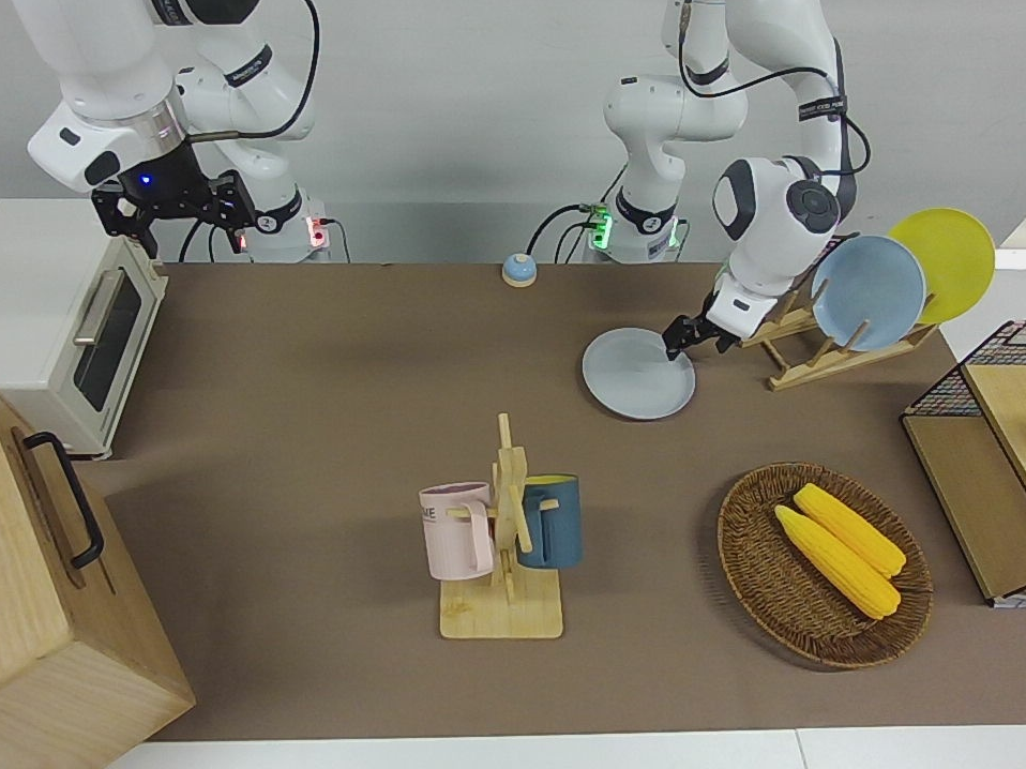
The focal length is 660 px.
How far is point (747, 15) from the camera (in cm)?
82.6
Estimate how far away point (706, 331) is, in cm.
100.0
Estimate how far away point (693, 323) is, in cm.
98.7
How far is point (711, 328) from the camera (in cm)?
99.5
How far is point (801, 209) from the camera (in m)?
0.779
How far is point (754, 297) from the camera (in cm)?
88.4
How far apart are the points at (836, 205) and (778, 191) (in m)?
0.069
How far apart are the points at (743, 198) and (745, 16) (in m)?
0.225
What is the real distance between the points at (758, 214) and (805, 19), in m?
0.244
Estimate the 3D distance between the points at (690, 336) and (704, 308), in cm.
5.7
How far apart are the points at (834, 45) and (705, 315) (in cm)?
37.9
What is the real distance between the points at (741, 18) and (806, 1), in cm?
7.5
